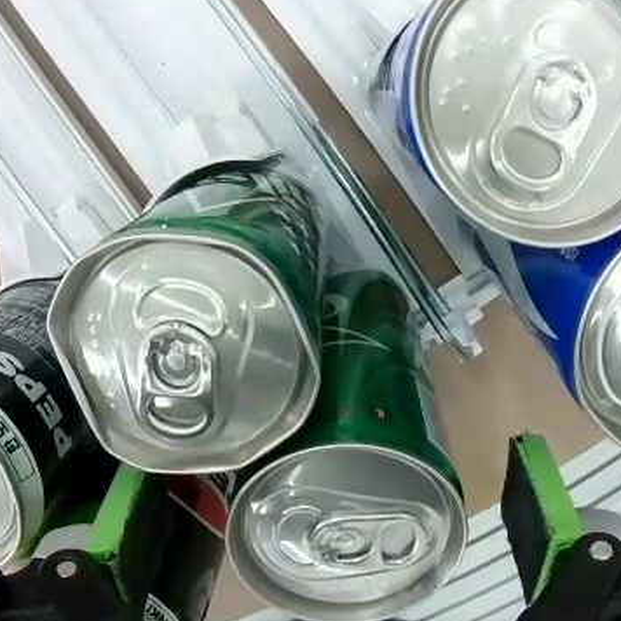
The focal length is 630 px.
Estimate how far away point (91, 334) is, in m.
0.119
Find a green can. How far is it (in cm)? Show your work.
Position in the image: (187, 320)
Edges: (136, 220), (291, 433)
Size in the image = √((291 − 136)² + (433 − 220)²) = 263 px
Physical size ≈ 4.9 cm
Depth = focal length × physical size ÷ size in the image = 630 × 4.9 ÷ 263 = 11.7 cm
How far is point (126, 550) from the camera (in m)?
0.110
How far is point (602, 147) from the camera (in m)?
0.094
